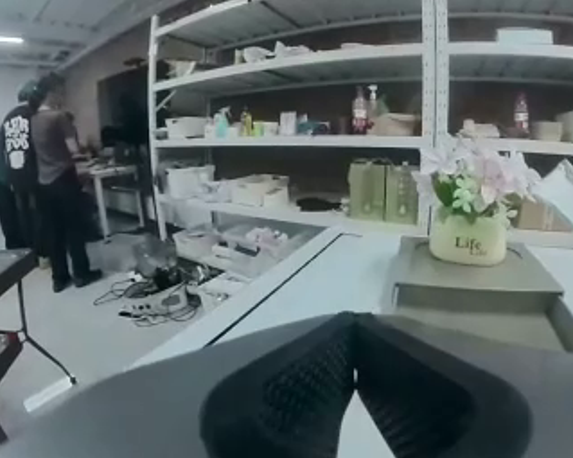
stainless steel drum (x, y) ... Stainless steel drum not found.
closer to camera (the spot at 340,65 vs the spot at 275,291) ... The spot at 275,291.
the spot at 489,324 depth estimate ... 0.289 m.
